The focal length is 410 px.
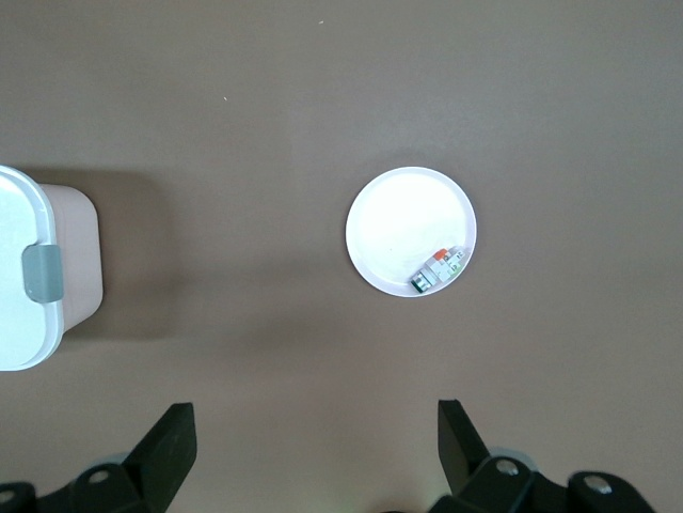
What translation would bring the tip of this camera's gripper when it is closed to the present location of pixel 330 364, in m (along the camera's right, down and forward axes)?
(-0.010, 0.104, 0.470)

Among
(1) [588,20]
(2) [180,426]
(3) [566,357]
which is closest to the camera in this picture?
(2) [180,426]

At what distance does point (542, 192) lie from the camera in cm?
59.1

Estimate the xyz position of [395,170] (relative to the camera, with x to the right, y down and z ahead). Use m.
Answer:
(0.072, -0.123, 0.578)

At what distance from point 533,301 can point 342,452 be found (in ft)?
1.242

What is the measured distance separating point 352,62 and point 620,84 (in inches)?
14.68

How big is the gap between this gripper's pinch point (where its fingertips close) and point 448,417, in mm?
54

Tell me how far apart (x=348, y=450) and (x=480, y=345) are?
0.267m

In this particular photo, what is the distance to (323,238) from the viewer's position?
60.4 centimetres

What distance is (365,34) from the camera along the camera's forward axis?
1.840 feet

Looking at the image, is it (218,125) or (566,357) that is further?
(566,357)

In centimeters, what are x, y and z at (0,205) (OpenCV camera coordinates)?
(-37.4, -5.7, 44.6)

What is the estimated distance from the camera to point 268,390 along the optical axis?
641 mm

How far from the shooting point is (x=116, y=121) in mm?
581

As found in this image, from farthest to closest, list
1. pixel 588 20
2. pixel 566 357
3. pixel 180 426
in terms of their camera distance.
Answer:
pixel 566 357 > pixel 588 20 > pixel 180 426

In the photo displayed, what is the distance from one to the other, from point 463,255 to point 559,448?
1.168 feet

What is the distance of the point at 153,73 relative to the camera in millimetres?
571

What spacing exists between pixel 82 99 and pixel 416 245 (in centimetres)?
51.7

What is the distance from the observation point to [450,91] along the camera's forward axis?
0.571 m

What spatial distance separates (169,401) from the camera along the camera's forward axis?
25.43 inches

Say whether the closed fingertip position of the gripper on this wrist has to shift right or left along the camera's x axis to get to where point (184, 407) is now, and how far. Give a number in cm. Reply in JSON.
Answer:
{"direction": "left", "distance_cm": 4.7}

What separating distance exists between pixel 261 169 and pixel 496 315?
40.8 cm

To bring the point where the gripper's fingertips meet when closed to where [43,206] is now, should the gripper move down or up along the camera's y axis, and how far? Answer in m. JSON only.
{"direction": "up", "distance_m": 0.116}

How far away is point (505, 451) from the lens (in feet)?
2.142

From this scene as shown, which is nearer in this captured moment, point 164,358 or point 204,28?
point 204,28

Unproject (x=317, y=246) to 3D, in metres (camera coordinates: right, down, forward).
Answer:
(-0.039, -0.017, 0.606)

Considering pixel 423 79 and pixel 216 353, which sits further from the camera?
pixel 216 353
